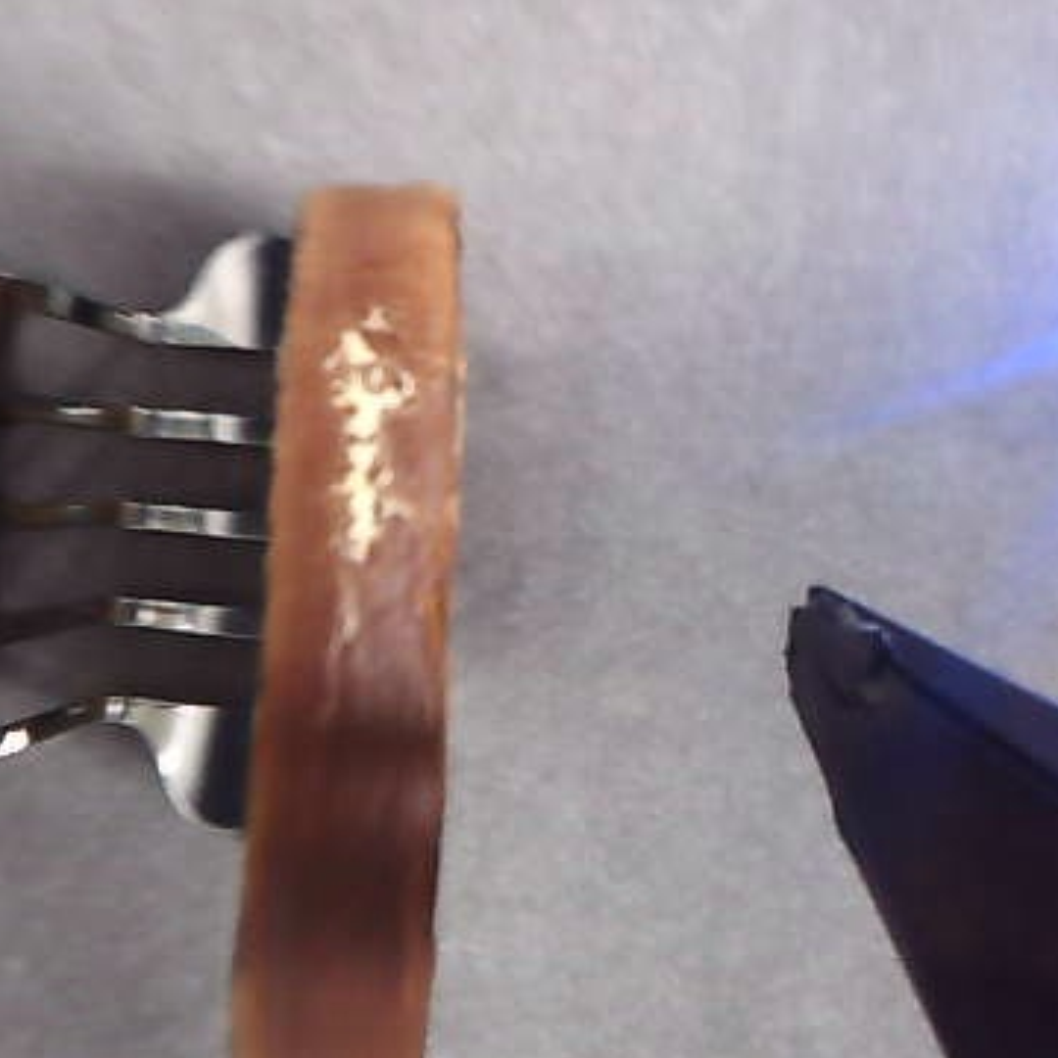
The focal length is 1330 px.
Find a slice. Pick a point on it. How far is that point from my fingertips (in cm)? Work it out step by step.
Where the fingertips would meet: pixel (347, 638), depth ≈ 13.3 cm
Slice: pixel (336, 941), depth ≈ 11.8 cm
Ahead = object depth - fingertip depth = 11.8 - 13.3 = -1.5 cm
Right of the fingertips ≈ -0.1 cm
Down from the fingertips ≈ 2.4 cm
Total distance = sqrt(ahead^2 + right^2 + down^2) = sqrt((-1.5)^2 + (-0.1)^2 + 2.4^2) = 2.8 cm
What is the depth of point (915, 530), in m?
0.257
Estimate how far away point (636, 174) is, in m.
0.267
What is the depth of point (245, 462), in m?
0.271
